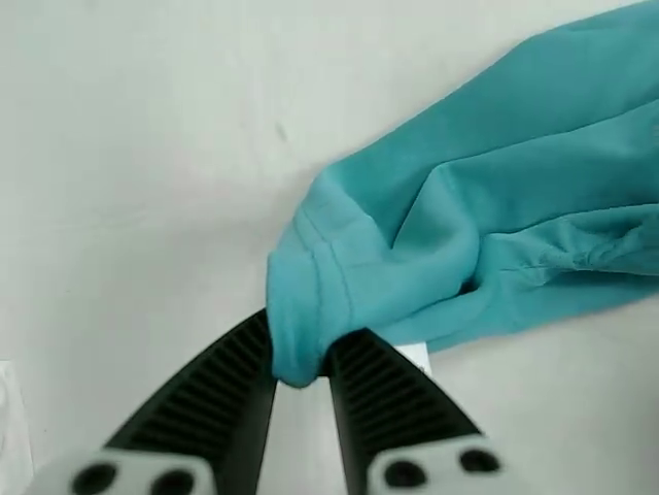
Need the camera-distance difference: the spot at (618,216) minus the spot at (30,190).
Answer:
-105 mm
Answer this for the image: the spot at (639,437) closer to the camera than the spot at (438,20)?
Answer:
yes
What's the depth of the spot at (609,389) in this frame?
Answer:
217 mm
